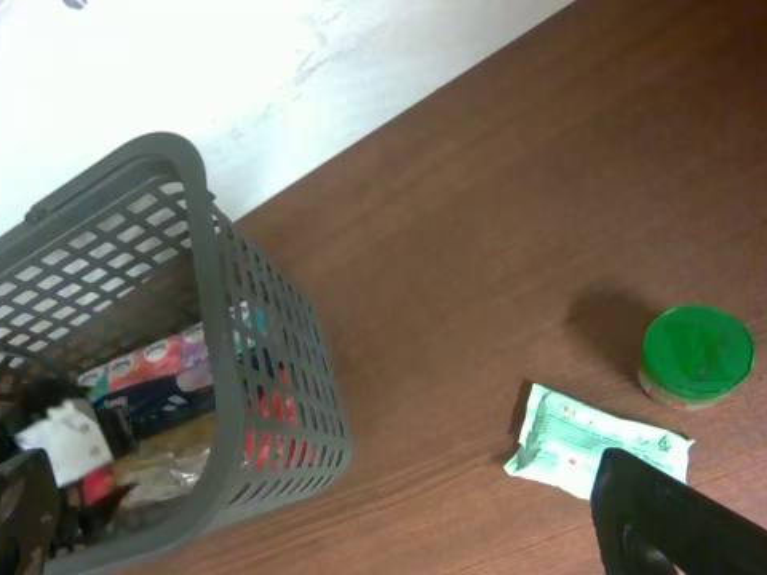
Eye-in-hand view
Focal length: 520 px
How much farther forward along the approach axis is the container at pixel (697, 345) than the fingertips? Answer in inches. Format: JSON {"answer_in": 9.7}
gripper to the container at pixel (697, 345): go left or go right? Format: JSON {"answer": "right"}
